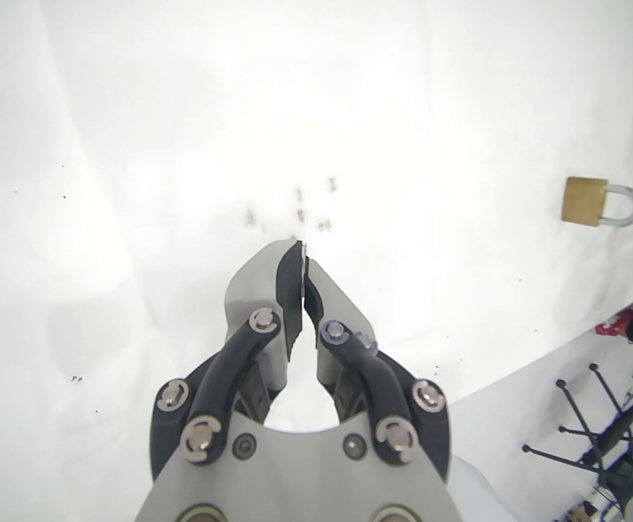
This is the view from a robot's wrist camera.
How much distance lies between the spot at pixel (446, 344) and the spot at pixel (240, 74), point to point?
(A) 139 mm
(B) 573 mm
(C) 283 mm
(C)

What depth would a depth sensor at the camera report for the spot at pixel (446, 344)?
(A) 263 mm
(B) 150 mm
(A)

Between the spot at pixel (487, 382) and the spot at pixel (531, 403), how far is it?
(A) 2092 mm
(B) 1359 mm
(A)

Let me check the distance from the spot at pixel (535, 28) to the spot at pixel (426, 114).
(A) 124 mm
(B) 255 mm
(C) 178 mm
(A)

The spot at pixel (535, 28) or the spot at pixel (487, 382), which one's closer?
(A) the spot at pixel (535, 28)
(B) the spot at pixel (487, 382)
(A)

